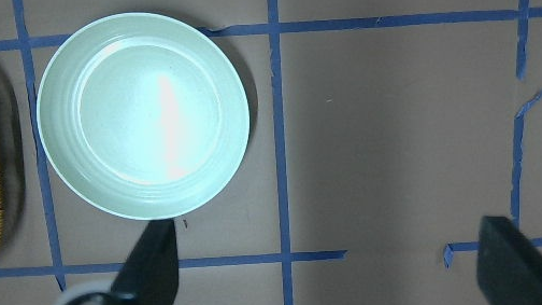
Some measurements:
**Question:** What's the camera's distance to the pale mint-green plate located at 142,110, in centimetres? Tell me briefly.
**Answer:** The distance between the lens and the pale mint-green plate located at 142,110 is 48.8cm.

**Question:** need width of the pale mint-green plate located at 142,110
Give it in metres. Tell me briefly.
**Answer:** The real width of the pale mint-green plate located at 142,110 is roughly 0.198m.

